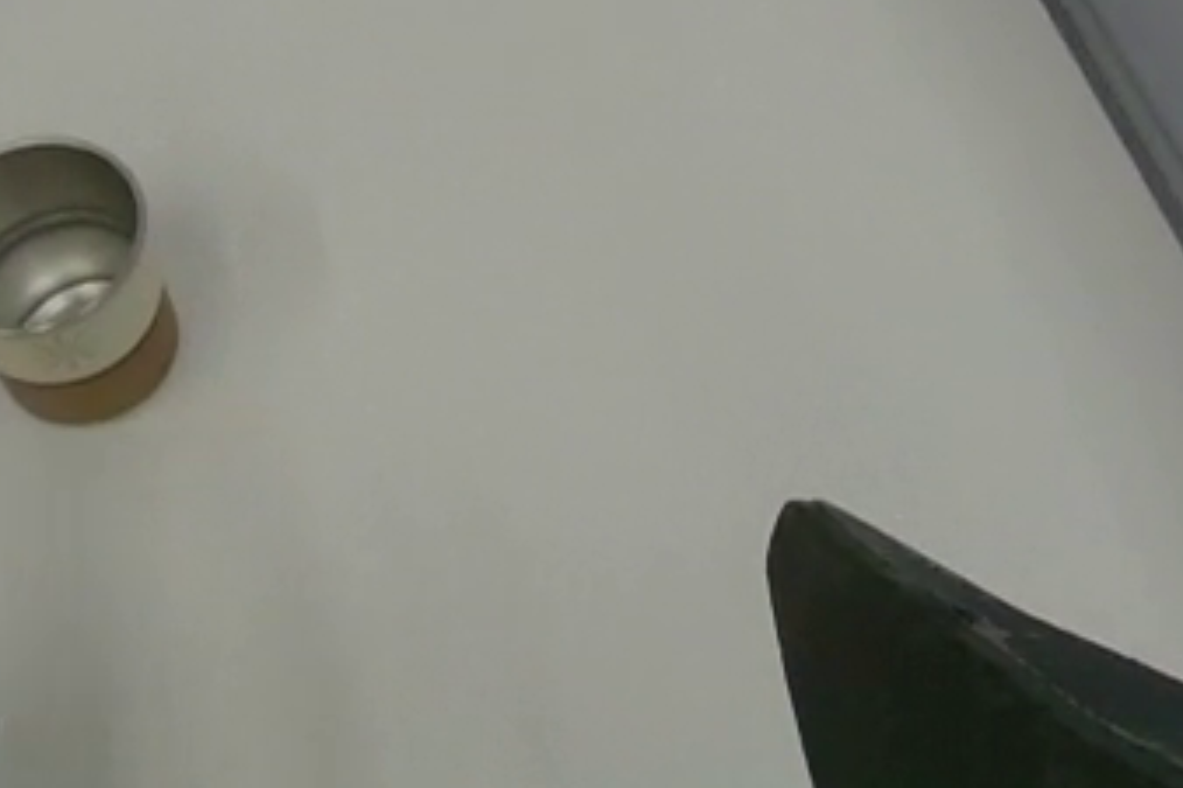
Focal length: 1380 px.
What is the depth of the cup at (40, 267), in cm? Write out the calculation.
Physical size ≈ 9.9 cm
Edges: (7, 147), (82, 421)
Size in the image = √((82 - 7)² + (421 - 147)²) = 284 px
Distance from the camera = focal length × physical size / size in the image = 1380 × 9.9 / 284 = 48.1 cm
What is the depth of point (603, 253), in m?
0.522
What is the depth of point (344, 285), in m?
0.524
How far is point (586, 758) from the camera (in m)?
0.432
